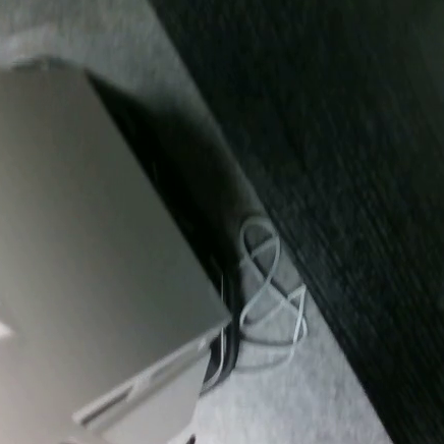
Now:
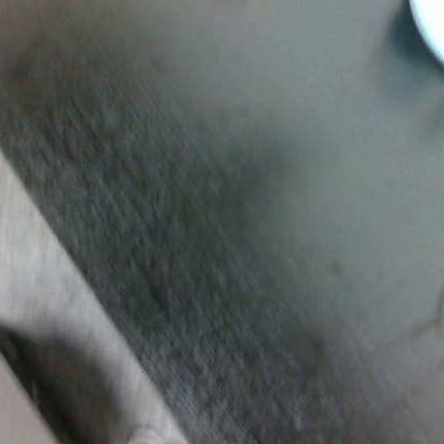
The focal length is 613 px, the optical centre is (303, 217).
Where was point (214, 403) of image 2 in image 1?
[349, 271]
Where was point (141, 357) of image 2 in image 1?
[270, 210]
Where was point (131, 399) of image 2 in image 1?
[247, 185]
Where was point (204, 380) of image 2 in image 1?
[338, 244]
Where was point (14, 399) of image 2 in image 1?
[136, 180]
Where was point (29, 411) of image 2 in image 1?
[150, 192]
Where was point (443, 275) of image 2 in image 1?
out of view
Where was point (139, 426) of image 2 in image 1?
[253, 213]
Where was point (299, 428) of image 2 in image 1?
[442, 308]
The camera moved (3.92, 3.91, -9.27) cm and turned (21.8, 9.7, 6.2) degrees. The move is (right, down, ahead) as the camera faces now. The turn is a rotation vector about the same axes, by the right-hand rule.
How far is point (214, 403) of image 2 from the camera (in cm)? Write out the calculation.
Same point in image 1: (349, 271)
Lens distortion: small
Corrected for the turn = (349, 271) rotated by (-21.8, -9.7, -6.2) degrees = (263, 527)
Disparity in y = 527 - 403 = 124 px
Pixels from centre = 527 - 217 = 310 px
Depth = (focal length · move down - pixels from centre · move ahead) / disparity = (613 · 3.91 - 310 · (-9.27)) / 124 = (2396.83 - (-2873.7)) / 124 = 5270.53 / 124 = 42.5 cm
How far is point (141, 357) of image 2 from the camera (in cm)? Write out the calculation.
Same point in image 1: (270, 210)
Lens distortion: small
Corrected for the turn = (270, 210) rotated by (-21.8, -9.7, -6.2) degrees = (169, 467)
Disparity in y = 467 - 357 = 110 px
Pixels from centre = 467 - 217 = 250 px
Depth = (focal length · move down - pixels from centre · move ahead) / disparity = (613 · 3.91 - 250 · (-9.27)) / 110 = (2396.83 - (-2317.5)) / 110 = 4714.33 / 110 = 42.9 cm
